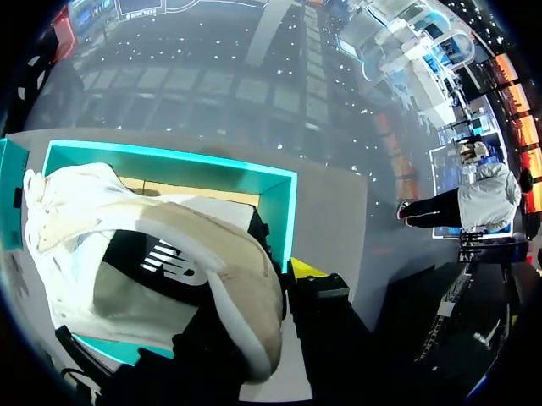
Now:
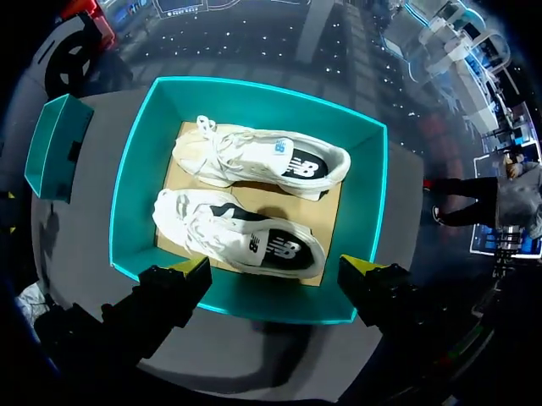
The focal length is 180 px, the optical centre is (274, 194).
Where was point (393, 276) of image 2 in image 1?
on the gripper
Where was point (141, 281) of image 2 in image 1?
on the gripper
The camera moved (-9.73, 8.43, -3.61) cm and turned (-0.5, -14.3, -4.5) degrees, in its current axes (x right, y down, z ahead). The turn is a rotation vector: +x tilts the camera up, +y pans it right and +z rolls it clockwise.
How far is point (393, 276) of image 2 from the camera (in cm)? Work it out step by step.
Same point in image 1: it moves with the camera, so can't triangulate
Depth by eye ≈ 6.5 cm
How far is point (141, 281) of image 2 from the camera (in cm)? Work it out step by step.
Same point in image 1: it moves with the camera, so can't triangulate
Depth by eye ≈ 6.0 cm
